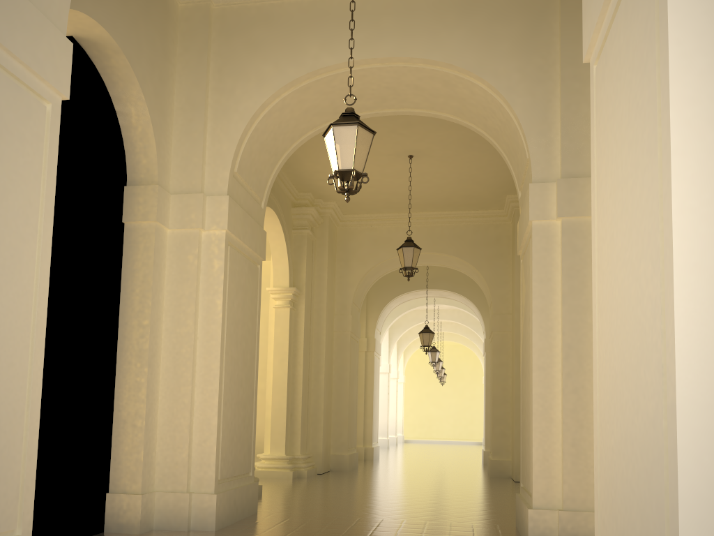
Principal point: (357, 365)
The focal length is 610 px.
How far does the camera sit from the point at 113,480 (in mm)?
6937

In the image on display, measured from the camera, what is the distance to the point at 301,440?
14.0m

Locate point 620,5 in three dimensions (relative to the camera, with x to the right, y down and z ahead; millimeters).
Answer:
(1313, -1792, 3046)

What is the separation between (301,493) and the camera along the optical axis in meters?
10.8

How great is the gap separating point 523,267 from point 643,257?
5.28 m

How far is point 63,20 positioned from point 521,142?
490 centimetres

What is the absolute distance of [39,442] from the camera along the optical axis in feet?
19.2

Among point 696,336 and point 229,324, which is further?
point 229,324

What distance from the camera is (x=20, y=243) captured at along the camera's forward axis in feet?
13.0

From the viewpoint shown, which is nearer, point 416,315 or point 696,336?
point 696,336

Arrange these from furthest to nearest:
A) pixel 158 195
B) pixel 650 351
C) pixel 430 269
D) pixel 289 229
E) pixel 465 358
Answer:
pixel 465 358 > pixel 430 269 > pixel 289 229 > pixel 158 195 > pixel 650 351

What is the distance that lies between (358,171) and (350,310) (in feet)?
33.8

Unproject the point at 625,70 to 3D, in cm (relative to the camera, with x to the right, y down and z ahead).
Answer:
(129, -142, 294)

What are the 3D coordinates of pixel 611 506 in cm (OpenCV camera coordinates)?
(131, 72, 314)

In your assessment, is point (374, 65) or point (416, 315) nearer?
point (374, 65)

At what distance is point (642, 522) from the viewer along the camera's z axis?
2595 millimetres

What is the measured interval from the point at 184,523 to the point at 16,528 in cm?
317

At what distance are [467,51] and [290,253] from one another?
7481 mm

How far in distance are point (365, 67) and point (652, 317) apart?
620cm

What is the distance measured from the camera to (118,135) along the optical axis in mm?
7069

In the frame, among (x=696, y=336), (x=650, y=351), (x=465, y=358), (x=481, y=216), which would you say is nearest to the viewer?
(x=696, y=336)

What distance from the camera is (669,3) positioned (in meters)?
2.33

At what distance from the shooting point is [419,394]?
41.9 metres
